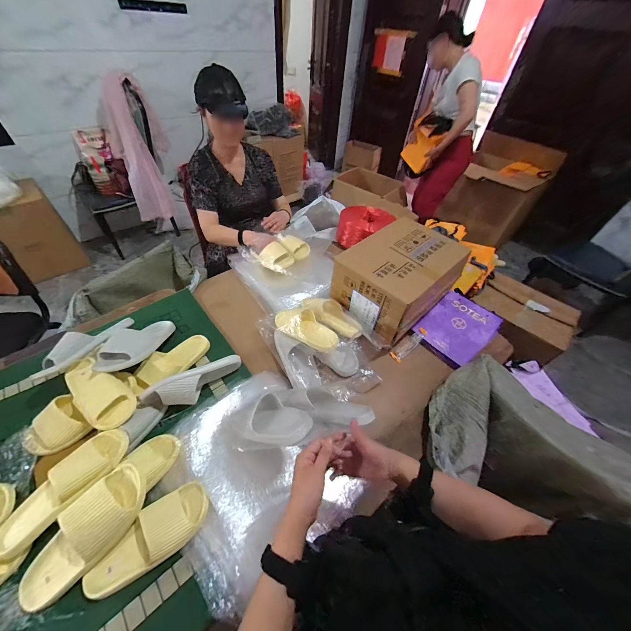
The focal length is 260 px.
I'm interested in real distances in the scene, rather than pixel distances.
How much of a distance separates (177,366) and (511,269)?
240.6cm

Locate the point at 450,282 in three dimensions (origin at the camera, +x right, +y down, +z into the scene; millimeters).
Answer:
(472, -114, 926)

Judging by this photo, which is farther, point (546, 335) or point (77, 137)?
point (77, 137)

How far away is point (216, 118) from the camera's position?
3.153 ft

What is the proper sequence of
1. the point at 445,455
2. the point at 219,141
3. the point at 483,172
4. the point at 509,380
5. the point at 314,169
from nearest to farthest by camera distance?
1. the point at 445,455
2. the point at 509,380
3. the point at 219,141
4. the point at 483,172
5. the point at 314,169

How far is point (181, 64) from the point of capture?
1.79 meters

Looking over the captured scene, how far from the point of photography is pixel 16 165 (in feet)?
5.12

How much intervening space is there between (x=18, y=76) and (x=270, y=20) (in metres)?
1.52

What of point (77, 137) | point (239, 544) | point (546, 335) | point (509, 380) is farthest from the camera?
point (77, 137)

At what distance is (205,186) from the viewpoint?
1.07 metres

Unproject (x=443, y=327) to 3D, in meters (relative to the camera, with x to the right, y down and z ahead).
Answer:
(0.440, 0.041, 0.912)

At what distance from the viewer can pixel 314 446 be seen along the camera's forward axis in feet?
1.41

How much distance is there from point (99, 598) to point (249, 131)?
98.03 inches

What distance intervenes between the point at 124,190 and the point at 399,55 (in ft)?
7.50

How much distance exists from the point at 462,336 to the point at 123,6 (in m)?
2.44

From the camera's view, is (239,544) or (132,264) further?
(132,264)

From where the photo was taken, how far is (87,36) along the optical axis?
4.844 feet

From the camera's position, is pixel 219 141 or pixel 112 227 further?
pixel 112 227

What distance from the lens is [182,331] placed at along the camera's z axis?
34.39 inches

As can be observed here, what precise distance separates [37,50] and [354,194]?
1874 millimetres

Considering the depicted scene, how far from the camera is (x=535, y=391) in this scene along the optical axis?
3.058 ft

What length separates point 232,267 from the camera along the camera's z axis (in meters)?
1.06

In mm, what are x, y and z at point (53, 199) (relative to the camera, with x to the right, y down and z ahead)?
(-1731, -770, 1753)
